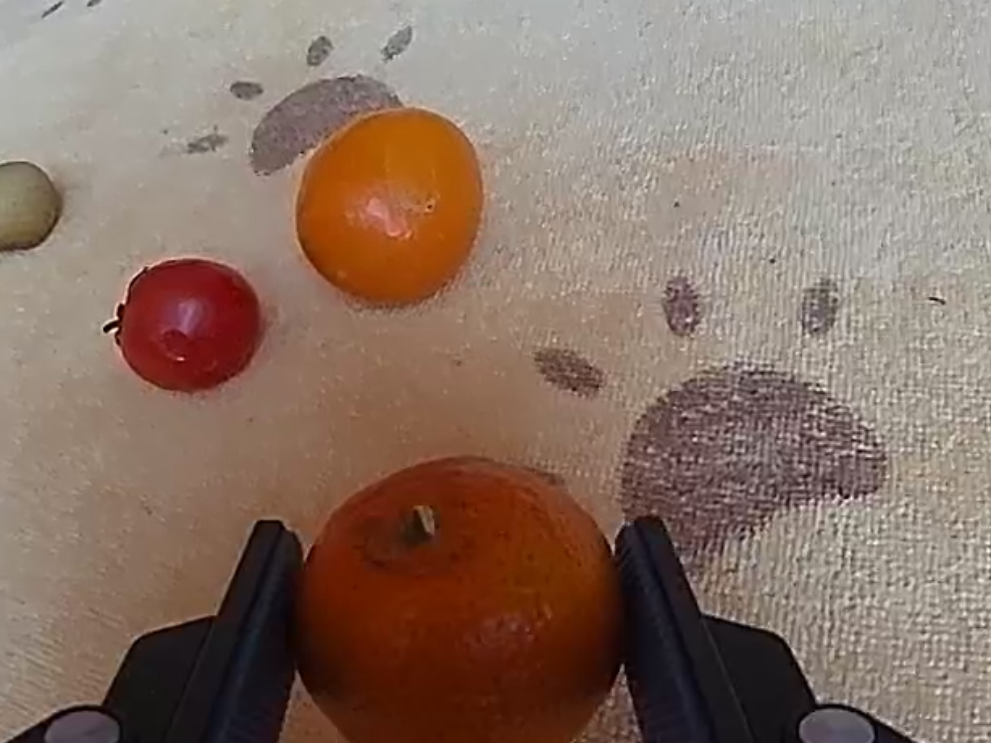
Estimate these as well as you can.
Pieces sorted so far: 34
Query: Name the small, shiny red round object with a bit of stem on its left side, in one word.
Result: Tomato
Query: Please determine how far apart the object at pixel <15, 202> and the tomato at pixel <186, 322> are. (in cm) Roughly is fine.
Result: 10
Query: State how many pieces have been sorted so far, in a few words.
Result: 34 pieces
Query: Does the tomato at pixel <186, 322> fit in 6 cm of space side to side? (Y/N)
Result: Y
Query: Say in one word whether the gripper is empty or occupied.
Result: Occupied
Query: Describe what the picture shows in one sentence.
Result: A black two-fingered gripper is around an orange fruit with a short stem, on a cream cloth with dark paw prints, with a red tomato, a smooth yellow-orange round fruit and a partly visible pale greenish-brown round object beyond it.
